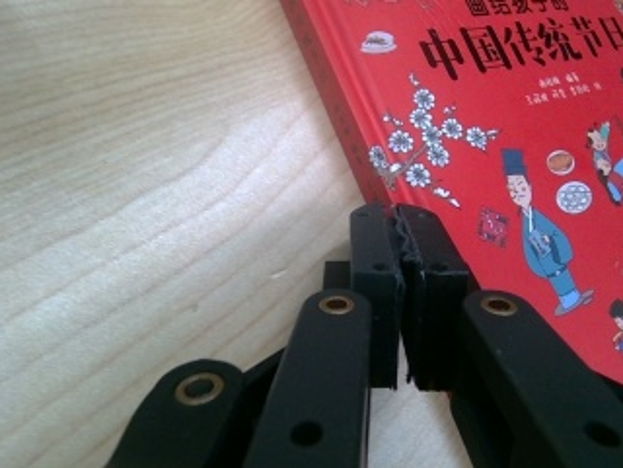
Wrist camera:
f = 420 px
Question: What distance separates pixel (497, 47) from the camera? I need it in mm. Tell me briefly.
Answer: From where the picture was taken, pixel (497, 47) is about 135 millimetres away.

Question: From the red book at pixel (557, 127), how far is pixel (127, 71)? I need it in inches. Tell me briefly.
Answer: The estimated distance from pixel (127, 71) to the red book at pixel (557, 127) is 5 inches.

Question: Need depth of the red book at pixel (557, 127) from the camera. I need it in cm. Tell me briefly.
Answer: In this image, the depth of the red book at pixel (557, 127) is roughly 13 centimetres.

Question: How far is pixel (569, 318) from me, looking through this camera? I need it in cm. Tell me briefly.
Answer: Pixel (569, 318) appears at a camera distance of 10 centimetres.

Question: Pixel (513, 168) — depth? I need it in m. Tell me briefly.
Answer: Pixel (513, 168) sits 0.11 metres from the camera.

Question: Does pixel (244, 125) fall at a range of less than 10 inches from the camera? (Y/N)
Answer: Y.

